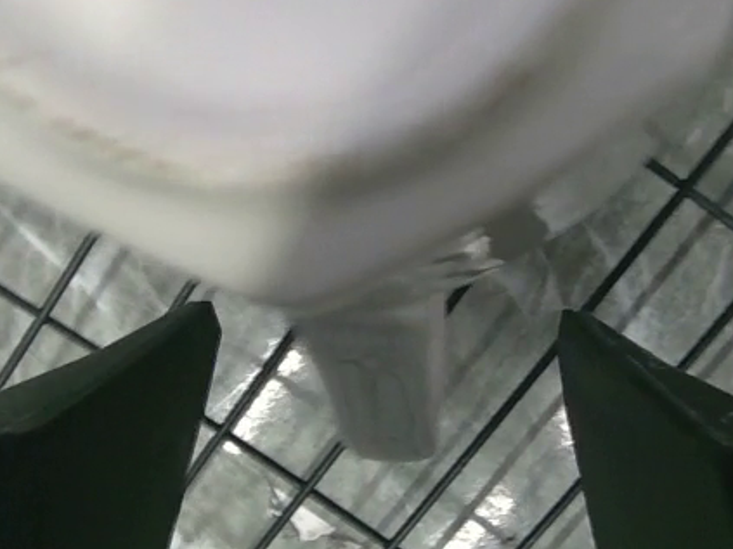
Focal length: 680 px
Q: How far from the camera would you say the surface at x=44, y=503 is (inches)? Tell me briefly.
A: About 3.3 inches from the camera.
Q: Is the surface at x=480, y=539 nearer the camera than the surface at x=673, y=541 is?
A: No
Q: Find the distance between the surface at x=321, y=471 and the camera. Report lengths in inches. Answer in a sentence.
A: I'd estimate 7.7 inches.
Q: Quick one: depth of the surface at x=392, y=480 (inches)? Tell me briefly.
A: 7.7 inches from the camera.
